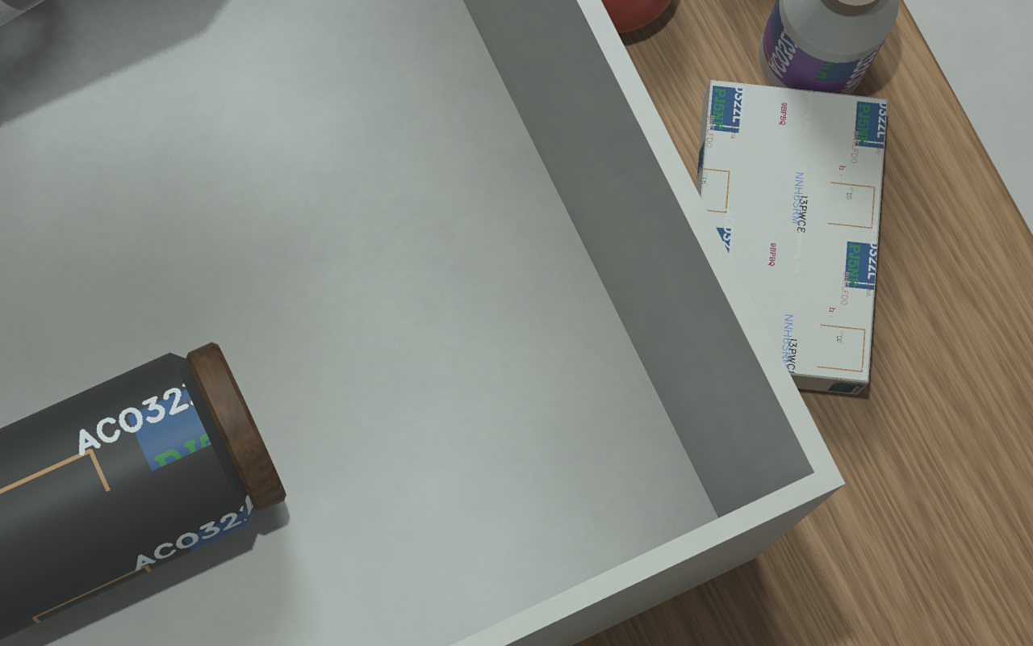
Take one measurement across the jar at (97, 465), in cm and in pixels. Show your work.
True size ~ 7.9 cm
Edges: (67, 399), (146, 571)
Apparent size = sqrt((146 - 67)**2 + (571 - 399)**2) = 189 px
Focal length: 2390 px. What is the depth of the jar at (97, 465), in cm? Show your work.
Distance from the camera = focal length * true size / apparent size = 2390 * 7.9 / 189 = 99.9 cm
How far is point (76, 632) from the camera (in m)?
1.043
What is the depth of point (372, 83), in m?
1.103
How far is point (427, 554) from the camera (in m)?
1.057
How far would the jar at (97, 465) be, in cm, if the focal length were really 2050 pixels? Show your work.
Distance from the camera = focal length * true size / apparent size = 2050 * 7.9 / 189 = 85.7 cm
